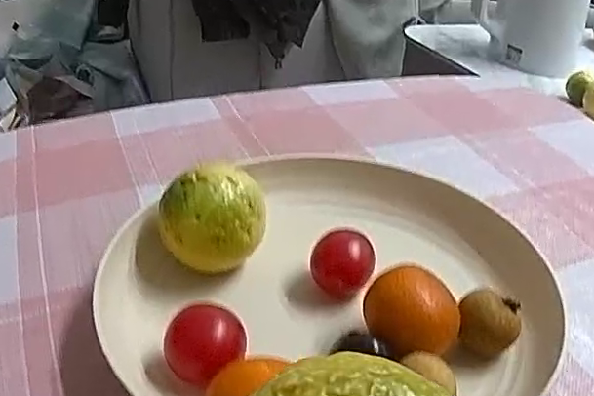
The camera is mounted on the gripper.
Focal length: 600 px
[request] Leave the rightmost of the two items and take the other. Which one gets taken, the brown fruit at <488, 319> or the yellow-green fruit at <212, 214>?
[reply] the yellow-green fruit
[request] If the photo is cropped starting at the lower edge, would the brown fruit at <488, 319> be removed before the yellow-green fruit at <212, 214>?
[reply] yes
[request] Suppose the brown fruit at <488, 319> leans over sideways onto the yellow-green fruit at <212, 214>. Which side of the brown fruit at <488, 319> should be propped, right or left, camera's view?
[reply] left
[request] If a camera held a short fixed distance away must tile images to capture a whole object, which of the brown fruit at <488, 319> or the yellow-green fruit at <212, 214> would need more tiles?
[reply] the yellow-green fruit
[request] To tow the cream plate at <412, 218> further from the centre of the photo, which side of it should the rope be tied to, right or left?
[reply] right
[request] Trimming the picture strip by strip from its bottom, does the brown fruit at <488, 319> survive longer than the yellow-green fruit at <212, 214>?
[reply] no
